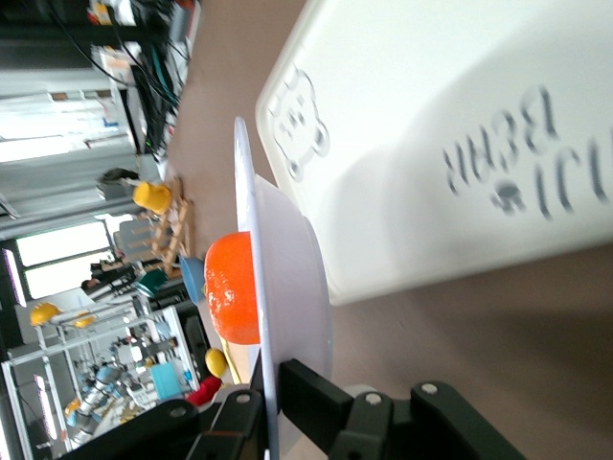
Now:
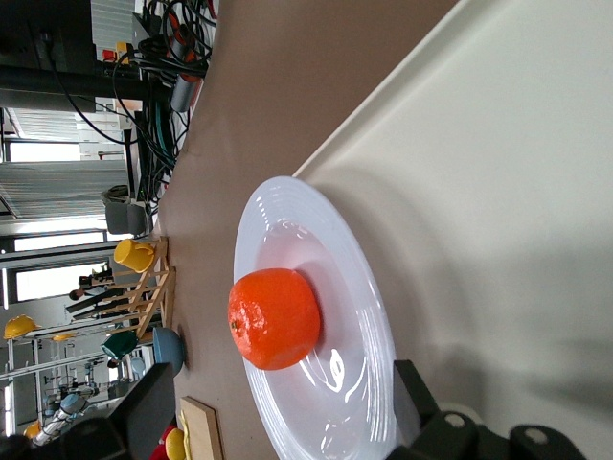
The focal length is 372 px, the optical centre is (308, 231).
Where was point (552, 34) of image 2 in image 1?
out of view
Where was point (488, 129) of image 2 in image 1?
out of view
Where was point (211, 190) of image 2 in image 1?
[220, 101]
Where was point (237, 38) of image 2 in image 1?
out of view
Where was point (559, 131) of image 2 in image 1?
out of view
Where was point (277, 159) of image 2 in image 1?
[278, 36]
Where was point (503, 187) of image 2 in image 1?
out of view
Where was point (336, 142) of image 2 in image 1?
out of view
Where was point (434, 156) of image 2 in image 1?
out of view
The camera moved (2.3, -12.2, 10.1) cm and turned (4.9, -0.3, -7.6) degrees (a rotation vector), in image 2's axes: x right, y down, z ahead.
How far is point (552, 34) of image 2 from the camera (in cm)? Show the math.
Same point in image 1: out of view, so can't triangulate
Depth by eye ≈ 12.5 cm
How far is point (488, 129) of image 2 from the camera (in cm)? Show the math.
Same point in image 1: out of view, so can't triangulate
Depth by eye ≈ 15.0 cm
